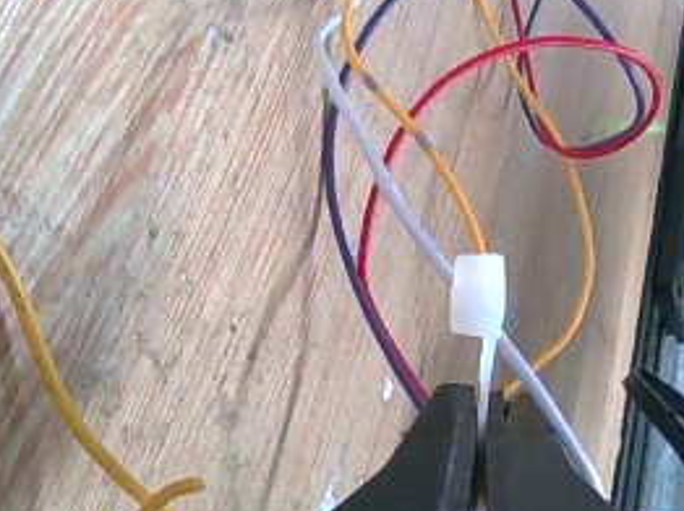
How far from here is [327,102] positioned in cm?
19.8

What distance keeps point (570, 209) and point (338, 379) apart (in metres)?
0.177

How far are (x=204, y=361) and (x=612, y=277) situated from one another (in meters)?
0.288

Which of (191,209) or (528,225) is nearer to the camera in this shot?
(191,209)

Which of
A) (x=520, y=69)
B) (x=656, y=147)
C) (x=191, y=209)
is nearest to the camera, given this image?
(x=191, y=209)

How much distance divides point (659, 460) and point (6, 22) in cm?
45.4

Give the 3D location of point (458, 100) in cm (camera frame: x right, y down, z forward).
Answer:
(3.0, -3.9, 25.8)

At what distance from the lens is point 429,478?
0.102m

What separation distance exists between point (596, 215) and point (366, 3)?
8.01 inches

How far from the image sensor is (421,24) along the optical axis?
0.235m

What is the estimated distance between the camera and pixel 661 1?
49.1cm

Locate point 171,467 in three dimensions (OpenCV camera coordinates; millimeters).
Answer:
(-25, 32, 158)

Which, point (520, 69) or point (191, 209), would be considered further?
point (520, 69)

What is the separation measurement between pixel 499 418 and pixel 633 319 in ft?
1.153

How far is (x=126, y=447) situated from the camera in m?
0.149

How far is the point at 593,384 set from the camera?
400mm

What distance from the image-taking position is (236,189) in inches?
6.77

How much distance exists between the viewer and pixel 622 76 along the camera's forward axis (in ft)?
1.380

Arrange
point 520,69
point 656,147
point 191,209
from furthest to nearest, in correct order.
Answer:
point 656,147 → point 520,69 → point 191,209

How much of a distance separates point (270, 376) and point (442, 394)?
53 millimetres

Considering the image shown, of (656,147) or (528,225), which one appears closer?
(528,225)

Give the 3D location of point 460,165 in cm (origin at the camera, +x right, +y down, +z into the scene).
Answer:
(3.1, -2.3, 26.0)

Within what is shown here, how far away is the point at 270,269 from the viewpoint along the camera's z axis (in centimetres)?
18.2
